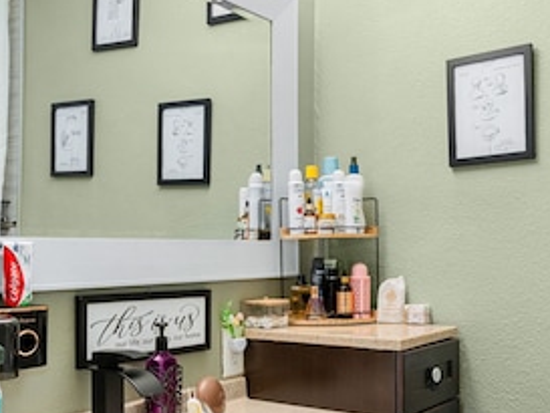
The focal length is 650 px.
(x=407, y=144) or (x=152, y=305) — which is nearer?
(x=152, y=305)

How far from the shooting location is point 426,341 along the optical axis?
1.67m

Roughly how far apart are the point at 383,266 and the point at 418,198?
24cm

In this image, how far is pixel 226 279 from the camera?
6.02 feet

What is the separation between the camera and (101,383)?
1.43 meters

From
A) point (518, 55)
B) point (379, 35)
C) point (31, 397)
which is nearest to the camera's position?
point (31, 397)

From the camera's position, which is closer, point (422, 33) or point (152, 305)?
point (152, 305)

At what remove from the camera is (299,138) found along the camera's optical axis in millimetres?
2125

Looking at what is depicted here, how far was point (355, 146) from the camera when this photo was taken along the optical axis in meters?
2.08

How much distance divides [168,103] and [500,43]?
92cm

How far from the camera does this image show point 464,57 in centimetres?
184

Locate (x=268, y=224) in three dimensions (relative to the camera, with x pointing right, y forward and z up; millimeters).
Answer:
(-11, 1994, -58)

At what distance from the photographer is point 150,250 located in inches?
64.8

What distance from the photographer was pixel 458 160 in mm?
1832

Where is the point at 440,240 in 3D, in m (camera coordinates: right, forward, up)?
(0.49, 1.87, -0.10)

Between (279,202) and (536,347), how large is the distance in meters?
0.87

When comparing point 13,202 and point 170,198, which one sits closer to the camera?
point 13,202

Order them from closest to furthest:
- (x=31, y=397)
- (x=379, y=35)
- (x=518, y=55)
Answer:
(x=31, y=397) → (x=518, y=55) → (x=379, y=35)

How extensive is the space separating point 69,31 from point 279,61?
69 cm

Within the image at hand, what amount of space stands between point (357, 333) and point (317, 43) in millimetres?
1010

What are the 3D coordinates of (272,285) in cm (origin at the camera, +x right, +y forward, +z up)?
(0, 200, -24)

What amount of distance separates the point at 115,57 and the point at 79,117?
7.3 inches

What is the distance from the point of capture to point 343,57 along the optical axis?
2.14 metres
